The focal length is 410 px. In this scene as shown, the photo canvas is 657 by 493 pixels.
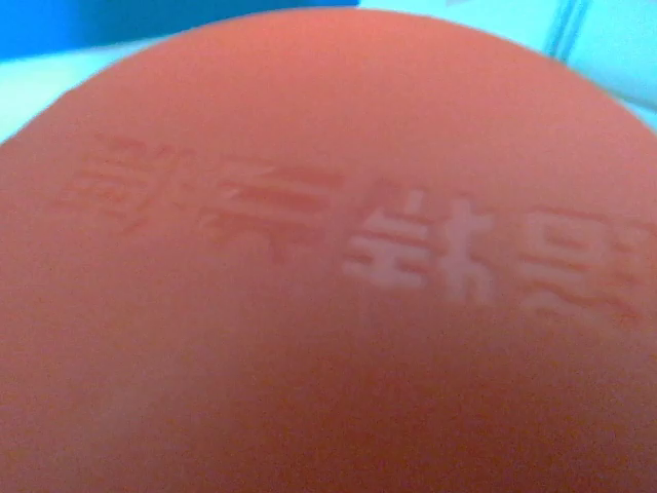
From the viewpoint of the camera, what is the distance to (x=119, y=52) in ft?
1.127

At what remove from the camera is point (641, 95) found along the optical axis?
0.588 meters

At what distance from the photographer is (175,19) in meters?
0.351

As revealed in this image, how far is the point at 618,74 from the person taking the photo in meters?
0.603

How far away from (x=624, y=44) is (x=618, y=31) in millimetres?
22

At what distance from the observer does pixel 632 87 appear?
59.4 centimetres

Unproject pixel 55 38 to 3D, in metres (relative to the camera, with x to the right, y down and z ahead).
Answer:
(-0.215, -0.163, 0.315)

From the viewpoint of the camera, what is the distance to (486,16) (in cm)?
55.2

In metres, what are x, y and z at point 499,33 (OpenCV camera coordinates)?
(0.250, -0.312, 0.587)

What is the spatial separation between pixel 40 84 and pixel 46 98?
0.011 meters

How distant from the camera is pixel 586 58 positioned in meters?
0.632

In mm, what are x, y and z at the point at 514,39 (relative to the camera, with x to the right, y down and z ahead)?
(284, -316, 611)

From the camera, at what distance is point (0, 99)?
318mm

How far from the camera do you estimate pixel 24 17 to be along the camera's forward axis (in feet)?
0.981
